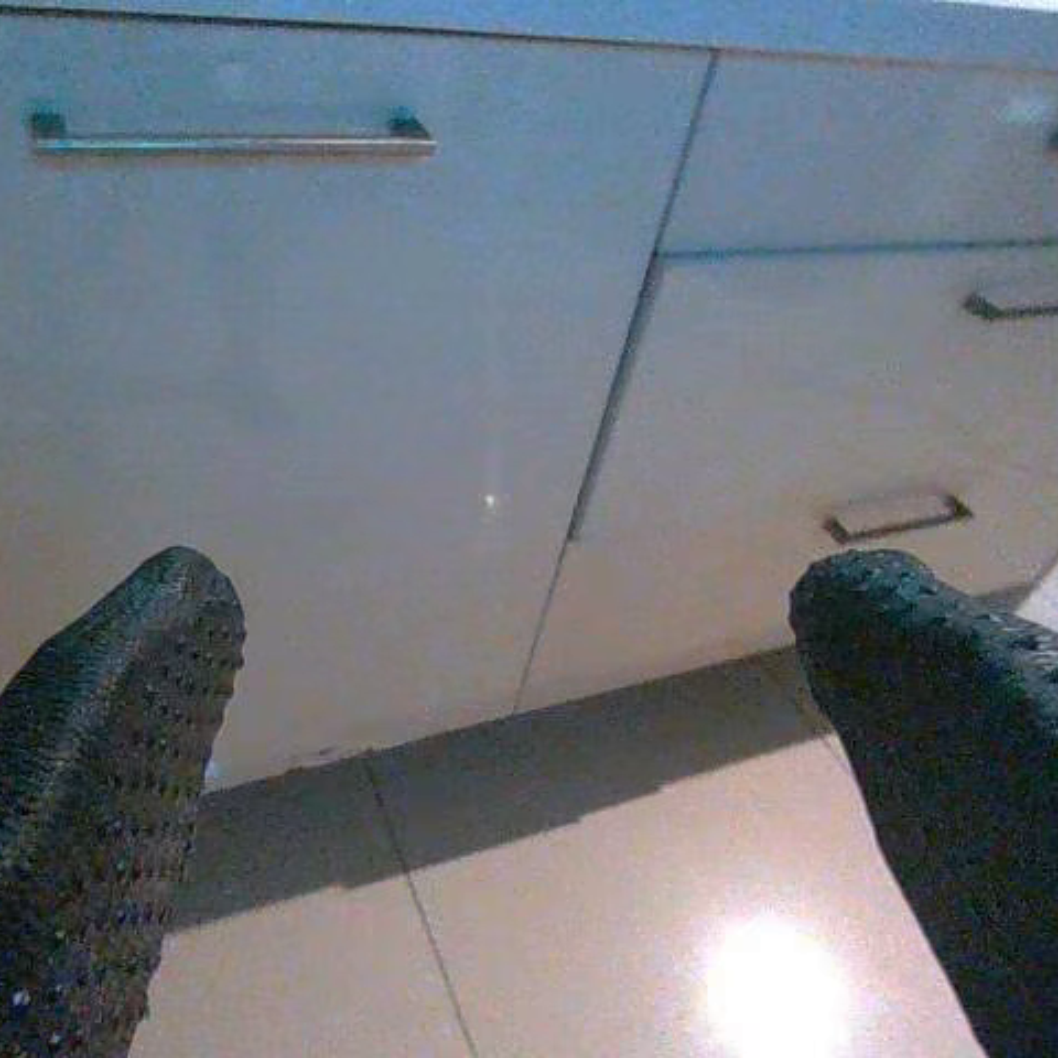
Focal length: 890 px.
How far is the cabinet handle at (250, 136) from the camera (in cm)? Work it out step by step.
Real size: about 19.3 cm
Edge pixels: (31, 136), (433, 136)
Apparent size = 433 - 31 = 402 px
Depth = focal length * real size / apparent size = 890 * 19.3 / 402 = 42.7 cm
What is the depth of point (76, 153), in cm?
40.6
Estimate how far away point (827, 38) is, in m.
0.518
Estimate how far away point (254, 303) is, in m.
0.508
